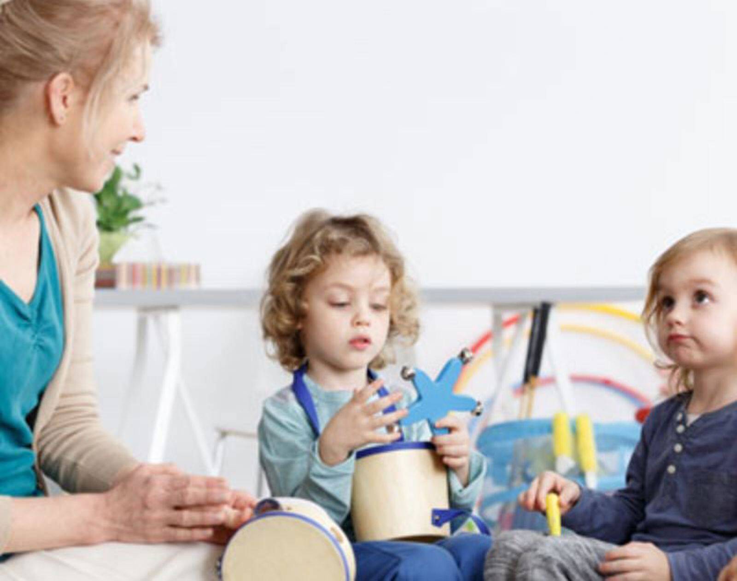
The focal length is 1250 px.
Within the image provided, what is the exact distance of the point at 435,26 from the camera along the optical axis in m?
4.68

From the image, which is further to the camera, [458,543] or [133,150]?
[133,150]

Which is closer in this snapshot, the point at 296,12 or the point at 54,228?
the point at 54,228

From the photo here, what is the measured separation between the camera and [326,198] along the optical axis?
4656 millimetres

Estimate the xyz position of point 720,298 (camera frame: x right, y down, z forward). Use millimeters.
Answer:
(460, 10, 1632)

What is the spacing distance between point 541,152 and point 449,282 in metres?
0.60

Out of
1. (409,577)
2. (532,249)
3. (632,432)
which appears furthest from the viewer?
(532,249)

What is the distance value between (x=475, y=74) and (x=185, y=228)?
1.23 meters

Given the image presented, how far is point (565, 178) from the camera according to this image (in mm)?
4664

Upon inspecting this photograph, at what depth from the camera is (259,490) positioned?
379 centimetres

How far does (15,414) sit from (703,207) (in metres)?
3.57

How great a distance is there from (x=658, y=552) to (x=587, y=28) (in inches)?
137

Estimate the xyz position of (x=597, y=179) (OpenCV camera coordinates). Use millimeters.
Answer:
(859, -416, 4672)

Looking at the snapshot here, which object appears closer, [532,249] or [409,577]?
[409,577]

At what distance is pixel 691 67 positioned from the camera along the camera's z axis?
15.4 ft

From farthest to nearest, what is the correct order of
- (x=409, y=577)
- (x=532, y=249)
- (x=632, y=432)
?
(x=532, y=249) > (x=632, y=432) > (x=409, y=577)

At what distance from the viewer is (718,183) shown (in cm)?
467

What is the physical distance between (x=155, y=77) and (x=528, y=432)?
8.47 ft

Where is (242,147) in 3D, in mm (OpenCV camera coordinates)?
(-477, -542, 4719)

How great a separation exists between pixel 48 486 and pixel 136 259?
2.31 metres

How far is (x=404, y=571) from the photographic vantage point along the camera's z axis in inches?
62.1

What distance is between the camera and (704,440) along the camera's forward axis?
162 cm

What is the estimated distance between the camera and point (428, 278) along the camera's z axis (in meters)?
4.67
